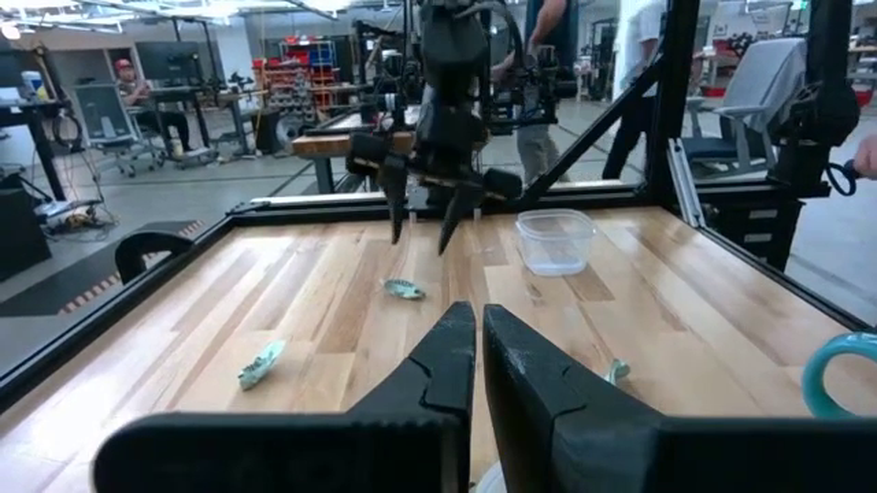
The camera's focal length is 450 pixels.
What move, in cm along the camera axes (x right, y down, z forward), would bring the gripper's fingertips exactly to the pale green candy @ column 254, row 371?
[-16.8, 8.3, 26.2]

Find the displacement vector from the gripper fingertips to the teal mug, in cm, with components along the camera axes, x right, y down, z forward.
[22.7, 3.4, 14.5]

